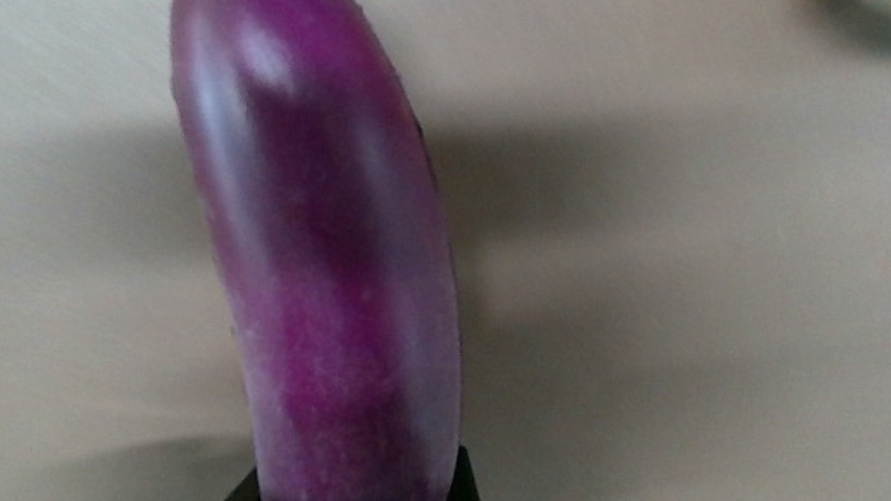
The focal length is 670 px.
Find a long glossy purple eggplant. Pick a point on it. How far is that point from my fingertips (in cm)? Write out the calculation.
Where the fingertips would meet: pixel (361, 485), depth ≈ 16.4 cm
Long glossy purple eggplant: pixel (316, 183), depth ≈ 8.5 cm
Ahead = object depth - fingertip depth = 8.5 - 16.4 = -7.9 cm
Right of the fingertips ≈ -0.1 cm
Down from the fingertips ≈ -6.9 cm
Distance = √(ahead² + right² + down²) = √((-7.9)² + (-0.1)² + (-6.9)²) = 10.5 cm
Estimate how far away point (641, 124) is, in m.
0.153
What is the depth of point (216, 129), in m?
0.084
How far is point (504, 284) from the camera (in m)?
0.159
